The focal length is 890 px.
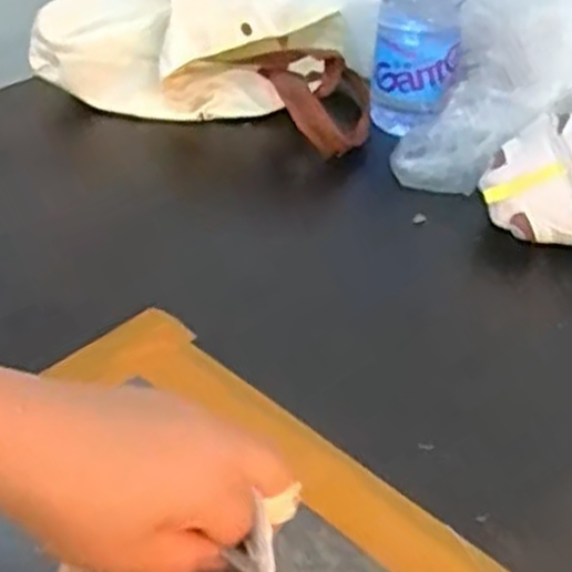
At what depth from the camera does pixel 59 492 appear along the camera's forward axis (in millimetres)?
326

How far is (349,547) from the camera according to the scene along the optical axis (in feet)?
1.44

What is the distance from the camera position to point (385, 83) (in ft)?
2.51

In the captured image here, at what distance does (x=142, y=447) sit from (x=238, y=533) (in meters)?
0.06

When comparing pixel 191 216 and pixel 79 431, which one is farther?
pixel 191 216

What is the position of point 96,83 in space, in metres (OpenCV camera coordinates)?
(-0.165, -0.176, 0.782)

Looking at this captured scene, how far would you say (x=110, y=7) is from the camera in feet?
2.50

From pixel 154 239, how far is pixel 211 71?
16.2cm

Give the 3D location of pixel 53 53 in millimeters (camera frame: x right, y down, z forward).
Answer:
(-200, -199, 771)

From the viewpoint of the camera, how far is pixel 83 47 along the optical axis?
2.534ft

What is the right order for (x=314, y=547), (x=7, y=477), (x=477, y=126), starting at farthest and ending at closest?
(x=477, y=126) > (x=314, y=547) > (x=7, y=477)

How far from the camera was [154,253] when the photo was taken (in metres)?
0.71

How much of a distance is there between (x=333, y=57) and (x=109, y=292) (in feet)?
0.89

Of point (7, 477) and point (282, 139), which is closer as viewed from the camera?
point (7, 477)

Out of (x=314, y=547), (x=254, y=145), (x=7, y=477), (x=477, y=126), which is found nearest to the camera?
(x=7, y=477)

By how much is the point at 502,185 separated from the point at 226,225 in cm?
22.3

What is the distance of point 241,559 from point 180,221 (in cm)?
39.8

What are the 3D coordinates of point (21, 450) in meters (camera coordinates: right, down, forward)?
(-0.096, 0.060, 0.320)

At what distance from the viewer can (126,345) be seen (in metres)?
0.56

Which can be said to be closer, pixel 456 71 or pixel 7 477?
pixel 7 477

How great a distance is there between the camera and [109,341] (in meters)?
0.56

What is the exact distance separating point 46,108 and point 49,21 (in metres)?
0.07

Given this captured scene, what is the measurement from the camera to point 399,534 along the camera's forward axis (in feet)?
1.46
